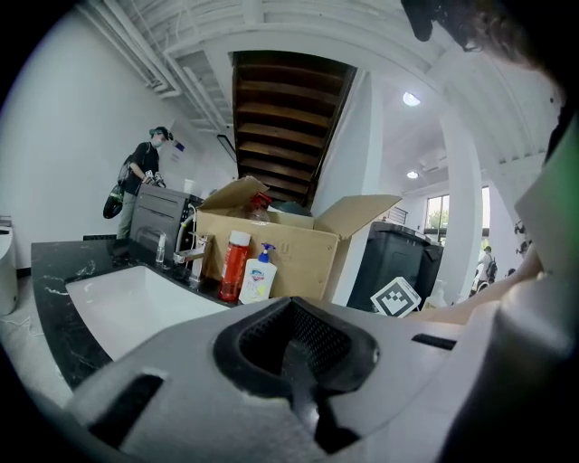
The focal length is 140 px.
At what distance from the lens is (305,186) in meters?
2.235

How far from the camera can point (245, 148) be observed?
176.5 cm

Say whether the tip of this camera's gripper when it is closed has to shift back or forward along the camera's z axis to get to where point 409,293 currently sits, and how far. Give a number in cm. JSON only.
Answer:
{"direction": "forward", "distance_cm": 7.2}

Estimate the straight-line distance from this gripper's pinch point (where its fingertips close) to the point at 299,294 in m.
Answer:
0.390

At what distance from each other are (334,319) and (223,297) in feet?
1.358

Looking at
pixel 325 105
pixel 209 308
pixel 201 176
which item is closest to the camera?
pixel 209 308

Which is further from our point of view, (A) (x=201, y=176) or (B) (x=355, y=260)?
(A) (x=201, y=176)

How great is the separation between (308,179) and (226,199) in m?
1.692

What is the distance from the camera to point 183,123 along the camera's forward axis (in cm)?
171.0

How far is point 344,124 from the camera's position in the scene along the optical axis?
4.686 feet

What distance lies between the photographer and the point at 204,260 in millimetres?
420

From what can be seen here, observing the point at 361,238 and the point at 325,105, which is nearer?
the point at 361,238

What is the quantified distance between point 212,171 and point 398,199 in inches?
146.04

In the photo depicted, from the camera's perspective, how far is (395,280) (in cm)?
20.8

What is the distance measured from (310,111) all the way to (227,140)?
1910mm

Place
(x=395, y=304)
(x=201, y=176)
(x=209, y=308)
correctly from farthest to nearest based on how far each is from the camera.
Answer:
(x=201, y=176)
(x=209, y=308)
(x=395, y=304)

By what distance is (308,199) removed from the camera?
2375 mm

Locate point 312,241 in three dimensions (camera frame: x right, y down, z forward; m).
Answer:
(0.072, 0.035, 0.418)

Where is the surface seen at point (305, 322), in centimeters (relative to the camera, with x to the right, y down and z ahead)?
(1.1, 6.1, 8.0)

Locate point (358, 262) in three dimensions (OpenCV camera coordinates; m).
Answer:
(0.375, 0.175, 0.682)

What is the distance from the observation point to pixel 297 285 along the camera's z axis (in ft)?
1.480

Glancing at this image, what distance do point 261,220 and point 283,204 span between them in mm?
678

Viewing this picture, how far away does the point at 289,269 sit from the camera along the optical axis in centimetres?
44.0

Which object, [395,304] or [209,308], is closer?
[395,304]

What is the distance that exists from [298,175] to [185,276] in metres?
1.964

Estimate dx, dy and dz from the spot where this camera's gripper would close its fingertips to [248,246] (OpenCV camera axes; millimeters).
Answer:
(-134, -5, 297)

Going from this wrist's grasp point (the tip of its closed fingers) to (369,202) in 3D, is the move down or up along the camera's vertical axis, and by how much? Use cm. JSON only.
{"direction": "up", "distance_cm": 17.6}
